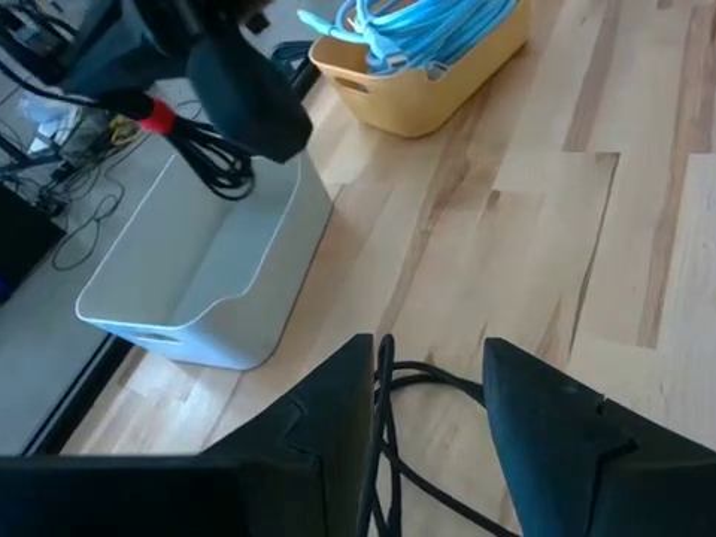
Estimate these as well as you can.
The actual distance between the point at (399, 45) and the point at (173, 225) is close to 25 centimeters.
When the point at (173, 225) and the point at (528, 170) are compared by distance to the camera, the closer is the point at (528, 170).
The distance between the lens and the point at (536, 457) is 8 centimeters.
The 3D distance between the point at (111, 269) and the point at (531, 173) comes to 34 centimeters.
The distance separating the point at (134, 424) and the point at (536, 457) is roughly 39 centimeters.
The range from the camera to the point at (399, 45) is 39 centimeters.
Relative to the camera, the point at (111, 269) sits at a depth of 39 centimeters.
